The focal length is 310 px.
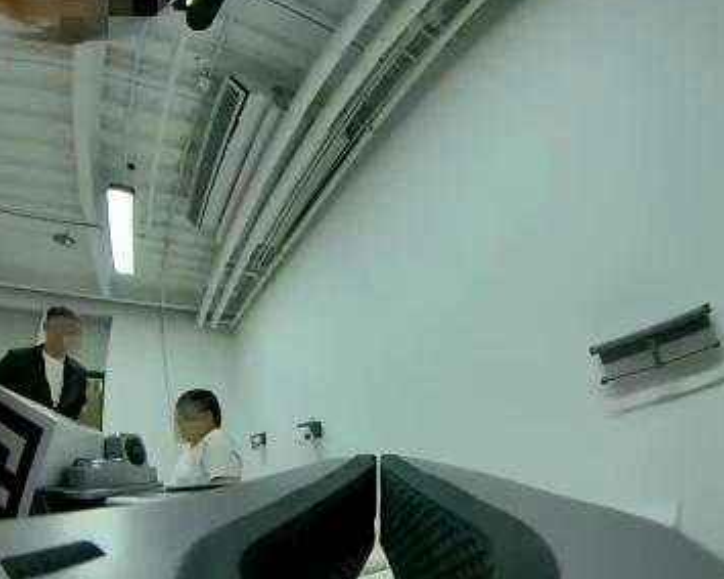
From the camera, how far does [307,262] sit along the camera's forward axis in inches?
88.09

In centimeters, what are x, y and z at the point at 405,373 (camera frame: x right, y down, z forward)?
(18.5, 35.5, 126.0)

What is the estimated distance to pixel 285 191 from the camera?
6.465 ft

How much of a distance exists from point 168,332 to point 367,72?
143.54 inches

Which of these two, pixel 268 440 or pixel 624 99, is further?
pixel 268 440

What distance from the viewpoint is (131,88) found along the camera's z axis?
140.7cm

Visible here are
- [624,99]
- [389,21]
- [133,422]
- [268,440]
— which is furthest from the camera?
[133,422]

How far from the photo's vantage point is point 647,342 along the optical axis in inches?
22.12

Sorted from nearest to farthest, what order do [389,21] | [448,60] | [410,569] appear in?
[410,569] → [389,21] → [448,60]

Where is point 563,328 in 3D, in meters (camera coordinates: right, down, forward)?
(0.559, 0.105, 0.753)

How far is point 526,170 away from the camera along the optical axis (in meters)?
0.910

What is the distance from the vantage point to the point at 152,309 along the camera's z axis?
3.519 m

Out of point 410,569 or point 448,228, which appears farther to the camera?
point 448,228

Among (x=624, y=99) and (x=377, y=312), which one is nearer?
(x=624, y=99)

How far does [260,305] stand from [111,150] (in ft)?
6.211

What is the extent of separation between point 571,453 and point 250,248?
97.99 inches

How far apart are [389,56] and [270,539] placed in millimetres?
1811

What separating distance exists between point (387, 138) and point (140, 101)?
5.148ft

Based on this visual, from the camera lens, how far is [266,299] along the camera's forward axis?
9.559 feet

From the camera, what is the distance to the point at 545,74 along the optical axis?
0.861m

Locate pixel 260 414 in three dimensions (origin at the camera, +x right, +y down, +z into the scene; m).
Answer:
(-0.973, 1.182, 2.736)

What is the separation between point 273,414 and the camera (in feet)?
8.170

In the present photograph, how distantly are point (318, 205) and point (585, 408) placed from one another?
189.6 centimetres
